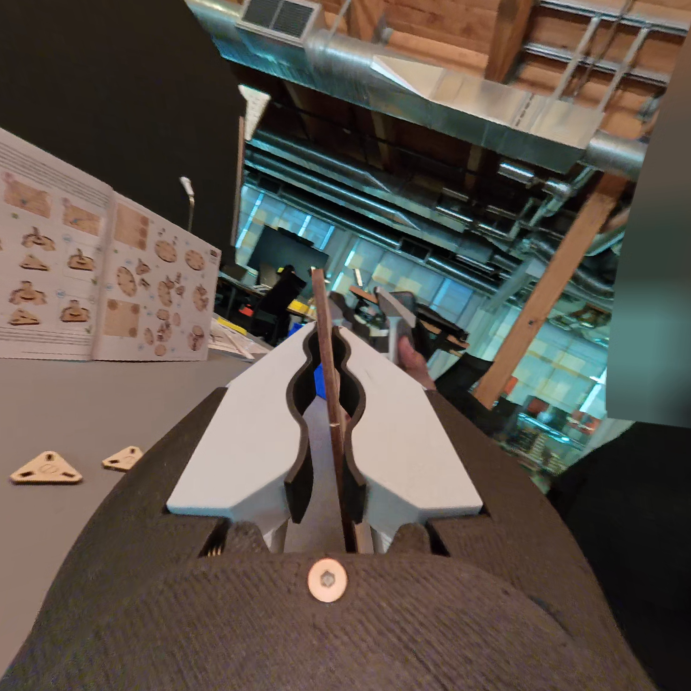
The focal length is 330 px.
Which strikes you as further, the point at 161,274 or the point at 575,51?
the point at 575,51

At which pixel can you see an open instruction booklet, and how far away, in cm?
[70, 272], 28.7 cm

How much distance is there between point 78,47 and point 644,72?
3.640 metres

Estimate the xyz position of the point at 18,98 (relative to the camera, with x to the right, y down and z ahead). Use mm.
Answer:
(-256, -192, 252)

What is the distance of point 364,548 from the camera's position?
0.255m

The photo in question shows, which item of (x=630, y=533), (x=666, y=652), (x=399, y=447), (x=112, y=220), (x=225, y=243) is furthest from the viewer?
(x=225, y=243)

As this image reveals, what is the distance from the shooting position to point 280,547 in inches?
8.05

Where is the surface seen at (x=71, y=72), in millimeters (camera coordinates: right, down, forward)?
(-244, -241, 289)

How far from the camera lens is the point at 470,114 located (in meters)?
2.492

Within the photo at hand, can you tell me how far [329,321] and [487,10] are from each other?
3.730 metres

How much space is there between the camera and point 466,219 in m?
4.559

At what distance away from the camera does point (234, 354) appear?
59.7 cm

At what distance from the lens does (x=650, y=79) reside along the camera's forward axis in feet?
8.240

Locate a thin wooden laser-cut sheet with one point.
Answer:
(329,369)

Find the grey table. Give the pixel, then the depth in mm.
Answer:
[49,411], 216 mm

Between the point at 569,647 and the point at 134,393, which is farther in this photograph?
the point at 134,393

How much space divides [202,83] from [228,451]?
1.855 feet

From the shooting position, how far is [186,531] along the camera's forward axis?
5.8cm

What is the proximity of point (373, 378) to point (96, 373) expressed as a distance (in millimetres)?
309

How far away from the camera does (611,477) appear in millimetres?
324
